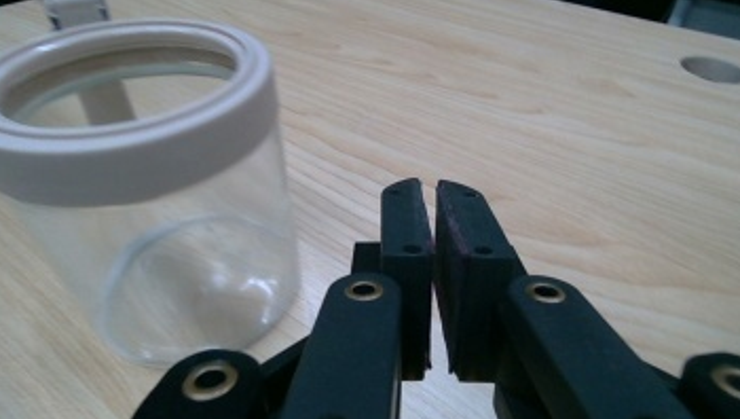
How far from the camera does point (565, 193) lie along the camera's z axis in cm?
23.2

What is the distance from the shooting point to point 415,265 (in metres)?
0.08

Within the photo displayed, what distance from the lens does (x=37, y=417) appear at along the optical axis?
149 mm

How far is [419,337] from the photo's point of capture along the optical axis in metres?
0.08

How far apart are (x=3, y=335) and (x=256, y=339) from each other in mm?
92

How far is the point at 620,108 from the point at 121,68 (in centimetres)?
28.8

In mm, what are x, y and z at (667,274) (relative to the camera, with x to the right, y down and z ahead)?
(128, 28, 192)

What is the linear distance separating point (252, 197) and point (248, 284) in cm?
3.5

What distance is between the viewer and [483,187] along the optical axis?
0.773 feet

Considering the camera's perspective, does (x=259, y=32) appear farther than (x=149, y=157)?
Yes

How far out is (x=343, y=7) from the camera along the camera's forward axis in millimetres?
434

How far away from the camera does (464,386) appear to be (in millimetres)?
155

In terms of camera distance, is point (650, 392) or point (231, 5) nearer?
point (650, 392)

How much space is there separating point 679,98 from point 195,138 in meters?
0.33

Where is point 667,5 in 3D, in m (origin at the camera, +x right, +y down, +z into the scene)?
(0.941, -0.647, 1.395)

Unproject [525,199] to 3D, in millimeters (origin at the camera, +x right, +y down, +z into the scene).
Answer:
(78, -5, 228)

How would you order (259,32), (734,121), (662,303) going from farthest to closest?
1. (259,32)
2. (734,121)
3. (662,303)

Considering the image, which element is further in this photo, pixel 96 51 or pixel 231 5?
pixel 231 5

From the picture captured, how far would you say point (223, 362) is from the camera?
0.195 feet

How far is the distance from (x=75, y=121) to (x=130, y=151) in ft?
0.25

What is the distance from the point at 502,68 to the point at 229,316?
10.83 inches

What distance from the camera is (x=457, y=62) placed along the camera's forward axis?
0.35 m

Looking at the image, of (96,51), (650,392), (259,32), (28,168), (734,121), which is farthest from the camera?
(259,32)
